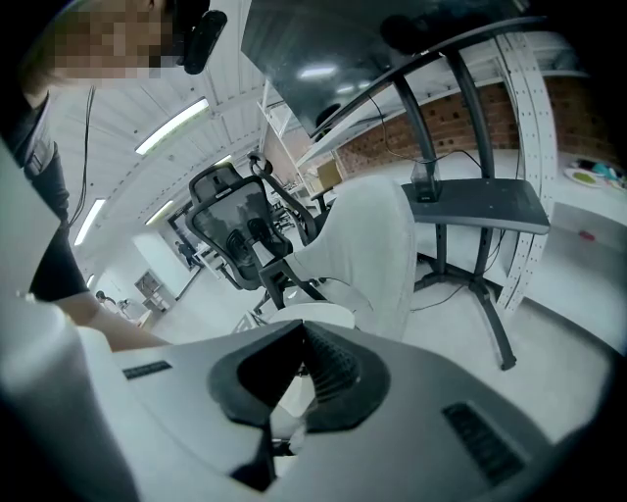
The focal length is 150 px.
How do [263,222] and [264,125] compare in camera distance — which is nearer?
[263,222]

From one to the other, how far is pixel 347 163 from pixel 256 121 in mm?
3107

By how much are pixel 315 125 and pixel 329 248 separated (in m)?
0.571

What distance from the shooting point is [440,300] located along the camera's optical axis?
59.8 cm

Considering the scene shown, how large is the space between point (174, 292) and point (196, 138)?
391.8 cm

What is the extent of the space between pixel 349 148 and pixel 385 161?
0.525 meters

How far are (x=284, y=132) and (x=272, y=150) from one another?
294.4 centimetres

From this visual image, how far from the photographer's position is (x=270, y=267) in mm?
490

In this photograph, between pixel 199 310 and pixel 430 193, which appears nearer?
pixel 430 193

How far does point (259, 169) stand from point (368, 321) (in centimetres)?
105.4

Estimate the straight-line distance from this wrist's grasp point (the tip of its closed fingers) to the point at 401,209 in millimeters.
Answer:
140

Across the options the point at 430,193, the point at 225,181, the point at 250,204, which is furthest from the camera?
the point at 250,204

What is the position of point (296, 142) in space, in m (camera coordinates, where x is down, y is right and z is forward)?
(-2.035, -0.198, 2.465)

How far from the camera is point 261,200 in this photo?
88.3cm

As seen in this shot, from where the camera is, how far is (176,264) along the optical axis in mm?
3801

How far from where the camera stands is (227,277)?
1.043 m

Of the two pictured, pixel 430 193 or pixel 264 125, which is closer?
pixel 430 193

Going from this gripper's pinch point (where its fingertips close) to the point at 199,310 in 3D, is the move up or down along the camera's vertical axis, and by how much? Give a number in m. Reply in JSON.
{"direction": "down", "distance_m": 0.997}

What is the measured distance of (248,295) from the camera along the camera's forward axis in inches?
69.05

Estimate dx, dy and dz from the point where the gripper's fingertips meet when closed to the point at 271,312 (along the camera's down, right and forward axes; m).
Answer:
(0.495, -0.298, 1.112)

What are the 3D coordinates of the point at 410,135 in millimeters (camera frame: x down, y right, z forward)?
(-911, 834, 866)

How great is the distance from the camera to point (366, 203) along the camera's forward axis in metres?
0.211

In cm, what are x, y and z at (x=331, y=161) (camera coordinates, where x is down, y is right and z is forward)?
(-83.1, 23.4, 126.7)

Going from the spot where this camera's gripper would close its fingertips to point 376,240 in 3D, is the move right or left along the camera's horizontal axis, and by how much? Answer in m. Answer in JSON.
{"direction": "right", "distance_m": 0.109}

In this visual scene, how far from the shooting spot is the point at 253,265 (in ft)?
3.030

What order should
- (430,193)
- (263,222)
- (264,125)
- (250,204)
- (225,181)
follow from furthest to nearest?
(264,125) > (263,222) > (250,204) > (225,181) > (430,193)

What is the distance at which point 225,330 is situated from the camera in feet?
4.526
